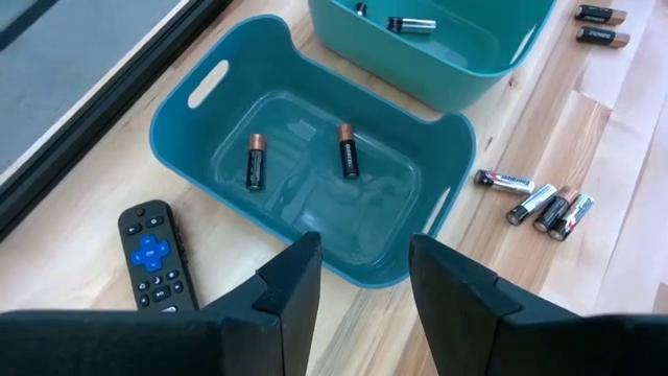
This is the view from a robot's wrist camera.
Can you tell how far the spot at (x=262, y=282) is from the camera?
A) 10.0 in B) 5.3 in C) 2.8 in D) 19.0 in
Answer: C
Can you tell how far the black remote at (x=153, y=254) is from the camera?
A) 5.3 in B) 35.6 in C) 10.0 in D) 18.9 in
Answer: C
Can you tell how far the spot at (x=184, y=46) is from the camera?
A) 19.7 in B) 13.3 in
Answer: B
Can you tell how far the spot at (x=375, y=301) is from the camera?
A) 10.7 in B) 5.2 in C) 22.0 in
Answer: A
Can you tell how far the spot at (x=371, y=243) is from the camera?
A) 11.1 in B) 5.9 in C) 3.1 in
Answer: A
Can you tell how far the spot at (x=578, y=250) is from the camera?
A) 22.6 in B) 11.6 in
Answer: B
